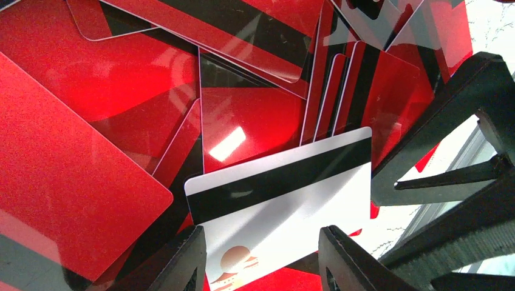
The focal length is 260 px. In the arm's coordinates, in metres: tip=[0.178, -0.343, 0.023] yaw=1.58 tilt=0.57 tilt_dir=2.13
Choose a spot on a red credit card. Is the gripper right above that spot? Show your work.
Red credit card: pixel (70, 177)
Going straight down, the gripper lands at: (251, 228)
Offset right in the image ≈ -0.057 m
Offset up in the image ≈ 0.029 m
Image right, in the arm's axes = (cos(yaw), sin(yaw)) = (cos(1.58), sin(1.58)) = (-0.009, 1.000)
Image up, in the arm's axes = (-sin(yaw), cos(yaw)) = (-1.000, -0.009)
Move = offset right · image right + offset up · image up = -0.057 · (-0.009, 1.000) + 0.029 · (-1.000, -0.009) = (-0.028, -0.057) m
Goal = tip + move = (0.178, -0.343) + (-0.028, -0.057) = (0.150, -0.400) m
Distance to move = √((-0.028)² + (-0.057)²) = 0.064 m
Lined up (within 0.02 m)? 0.064 ≥ 0.02, so no
